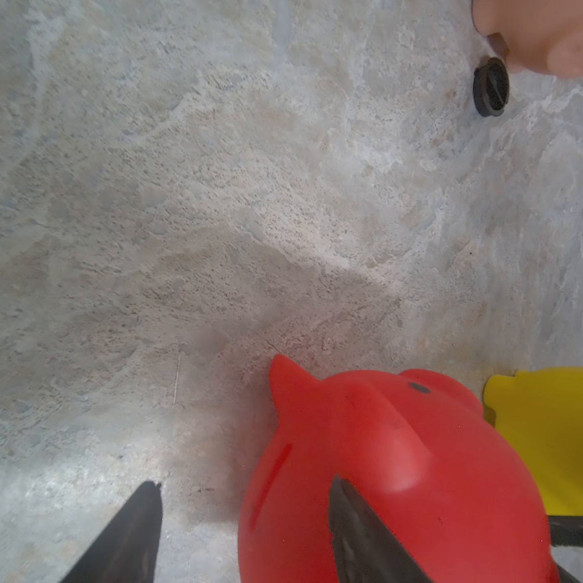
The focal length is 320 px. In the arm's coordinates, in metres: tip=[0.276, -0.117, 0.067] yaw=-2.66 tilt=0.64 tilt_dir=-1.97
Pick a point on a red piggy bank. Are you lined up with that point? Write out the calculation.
Red piggy bank: pixel (441, 521)
Spot straight below the gripper: (185, 420)
Gap right in the image ~ 0.044 m
Gap up in the image ~ -0.006 m
Image right, in the arm's axes = (cos(yaw), sin(yaw)) = (cos(-2.66), sin(-2.66)) = (-0.886, -0.463)
Image up, in the arm's axes = (-sin(yaw), cos(yaw)) = (0.463, -0.886)
Move = gap right * image right + gap up * image up = 0.044 * (-0.886, -0.463) + (-0.006) * (0.463, -0.886) = (-0.042, -0.015) m
Goal = tip + move = (0.276, -0.117) + (-0.042, -0.015) = (0.234, -0.132) m
Distance to move = sqrt((-0.042)**2 + (-0.015)**2) = 0.045 m
Lined up (within 0.02 m)? 0.045 >= 0.02, so no
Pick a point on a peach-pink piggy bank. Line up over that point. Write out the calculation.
Peach-pink piggy bank: pixel (564, 37)
Spot straight below the gripper: (185, 420)
Gap right in the image ~ 0.208 m
Gap up in the image ~ 0.184 m
Image right, in the arm's axes = (cos(yaw), sin(yaw)) = (cos(-2.66), sin(-2.66)) = (-0.886, -0.463)
Image up, in the arm's axes = (-sin(yaw), cos(yaw)) = (0.463, -0.886)
Move = gap right * image right + gap up * image up = 0.208 * (-0.886, -0.463) + 0.184 * (0.463, -0.886) = (-0.099, -0.259) m
Goal = tip + move = (0.276, -0.117) + (-0.099, -0.259) = (0.177, -0.376) m
Distance to move = sqrt((-0.099)**2 + (-0.259)**2) = 0.277 m
Lined up to begin with (within 0.02 m)? 0.277 >= 0.02, so no
